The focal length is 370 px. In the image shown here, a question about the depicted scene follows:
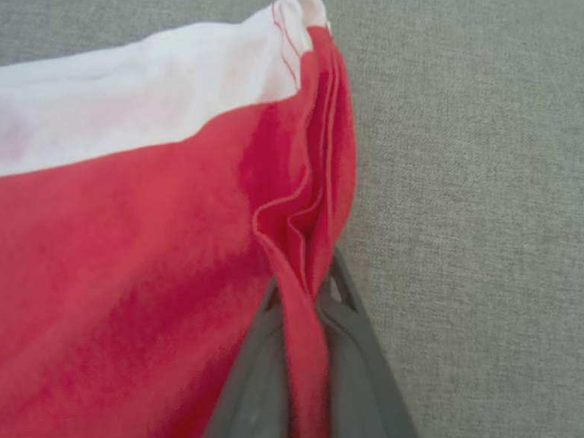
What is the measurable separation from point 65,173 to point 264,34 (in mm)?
88

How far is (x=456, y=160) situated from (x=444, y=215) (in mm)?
23

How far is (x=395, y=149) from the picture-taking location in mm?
138

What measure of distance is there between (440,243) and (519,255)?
0.030 metres

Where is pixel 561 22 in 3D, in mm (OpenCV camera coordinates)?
(123, -90, 160)

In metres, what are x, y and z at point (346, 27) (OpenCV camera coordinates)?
(0.023, -0.079, 0.155)

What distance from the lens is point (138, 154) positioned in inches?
5.29

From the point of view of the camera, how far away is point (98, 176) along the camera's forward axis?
0.429 feet

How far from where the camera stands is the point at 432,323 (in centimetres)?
11.9

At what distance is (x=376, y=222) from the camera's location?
0.129 meters

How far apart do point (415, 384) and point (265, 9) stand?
0.496 ft

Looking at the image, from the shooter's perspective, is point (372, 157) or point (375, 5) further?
point (375, 5)

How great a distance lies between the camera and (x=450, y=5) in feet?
0.529

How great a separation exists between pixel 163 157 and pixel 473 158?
0.373 feet

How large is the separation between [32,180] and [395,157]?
0.419 feet

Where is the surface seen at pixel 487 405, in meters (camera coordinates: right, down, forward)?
(0.065, 0.062, 0.112)

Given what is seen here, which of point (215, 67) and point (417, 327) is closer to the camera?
point (417, 327)

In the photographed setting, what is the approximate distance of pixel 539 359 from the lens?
0.116 m

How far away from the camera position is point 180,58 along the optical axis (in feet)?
0.483

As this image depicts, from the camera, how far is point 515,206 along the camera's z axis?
0.131 m

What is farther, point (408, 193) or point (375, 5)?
point (375, 5)
